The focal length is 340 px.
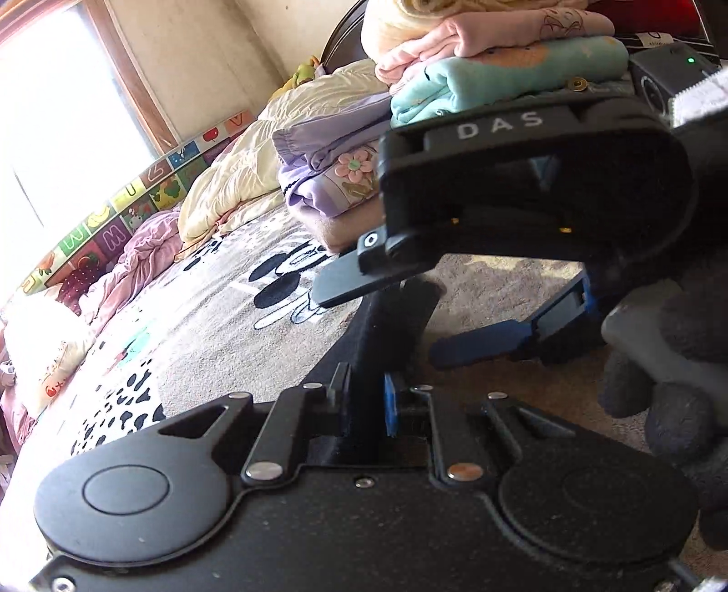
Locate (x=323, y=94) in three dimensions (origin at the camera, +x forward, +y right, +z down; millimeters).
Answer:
(819, -117, -548)

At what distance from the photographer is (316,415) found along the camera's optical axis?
0.095 metres

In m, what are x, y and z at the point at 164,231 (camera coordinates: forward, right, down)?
(1.094, -0.752, -0.229)

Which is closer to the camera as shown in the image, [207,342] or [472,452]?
[472,452]

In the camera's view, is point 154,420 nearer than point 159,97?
Yes

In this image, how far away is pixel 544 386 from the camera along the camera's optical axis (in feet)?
0.505

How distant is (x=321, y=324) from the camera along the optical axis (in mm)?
303

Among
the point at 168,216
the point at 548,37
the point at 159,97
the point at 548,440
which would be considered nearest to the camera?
the point at 548,440

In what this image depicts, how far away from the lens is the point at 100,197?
123.8 cm

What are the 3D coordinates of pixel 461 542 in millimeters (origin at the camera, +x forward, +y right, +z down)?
(42, 15, 40)

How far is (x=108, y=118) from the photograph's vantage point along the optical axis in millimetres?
1181

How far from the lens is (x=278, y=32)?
1.359m

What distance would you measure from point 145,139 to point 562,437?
1906 mm

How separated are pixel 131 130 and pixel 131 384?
60.98 inches

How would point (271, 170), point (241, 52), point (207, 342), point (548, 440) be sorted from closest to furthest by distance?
point (548, 440), point (207, 342), point (271, 170), point (241, 52)

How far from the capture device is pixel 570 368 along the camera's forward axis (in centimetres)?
15.3

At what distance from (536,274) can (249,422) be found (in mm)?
211

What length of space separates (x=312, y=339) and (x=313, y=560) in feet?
0.839

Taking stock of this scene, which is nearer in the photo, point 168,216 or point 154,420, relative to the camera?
point 154,420

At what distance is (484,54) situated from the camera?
0.171 metres

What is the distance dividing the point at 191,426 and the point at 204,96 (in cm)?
185.1

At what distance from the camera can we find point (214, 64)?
136.7 centimetres

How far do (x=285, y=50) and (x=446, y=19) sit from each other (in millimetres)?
1768
